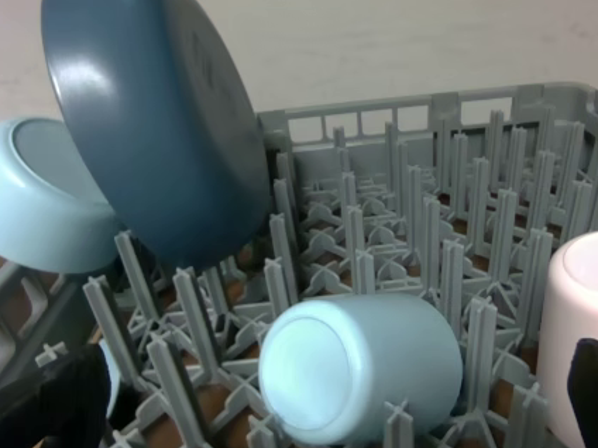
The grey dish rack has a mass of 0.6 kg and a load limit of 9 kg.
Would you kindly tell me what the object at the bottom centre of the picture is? It is a light blue cup lying on its side.
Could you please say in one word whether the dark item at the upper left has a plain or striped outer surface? Plain
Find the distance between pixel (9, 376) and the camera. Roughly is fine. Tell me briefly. Depth: 0.27 m.
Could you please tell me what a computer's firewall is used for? Blocking unwanted network traffic
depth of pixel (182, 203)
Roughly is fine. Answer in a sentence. It's 0.24 m away.
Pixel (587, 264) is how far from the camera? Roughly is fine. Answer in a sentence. The depth is 0.18 m.
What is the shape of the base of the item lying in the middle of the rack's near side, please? Round, like a circle
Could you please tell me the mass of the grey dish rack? The grey dish rack has a mass of 0.6 kg.
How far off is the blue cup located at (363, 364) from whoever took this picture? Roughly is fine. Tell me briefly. 0.18 m, roughly.
